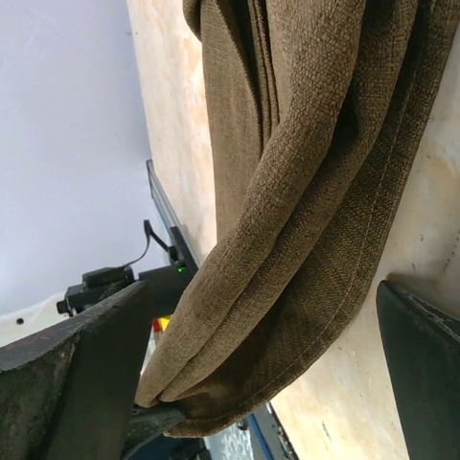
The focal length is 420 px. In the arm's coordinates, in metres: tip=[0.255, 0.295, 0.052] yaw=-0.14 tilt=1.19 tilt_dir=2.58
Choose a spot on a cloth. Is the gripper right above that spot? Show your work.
Cloth: pixel (322, 67)
Where the gripper would land: (265, 289)
Error right in the image ≈ 0.019 m
Error up in the image ≈ 0.076 m
Image right, in the arm's axes = (cos(yaw), sin(yaw)) = (cos(-0.14), sin(-0.14)) = (0.990, -0.140)
Image up, in the arm's axes = (-sin(yaw), cos(yaw)) = (0.140, 0.990)
Move = error right * image right + error up * image up = 0.019 * (0.990, -0.140) + 0.076 * (0.140, 0.990) = (0.029, 0.073) m
Target = tip + move = (0.255, 0.295) + (0.029, 0.073) = (0.284, 0.368) m
Distance to move = sqrt(0.029^2 + 0.073^2) = 0.079 m
Lined up (within 0.02 m)? 0.079 >= 0.02, so no
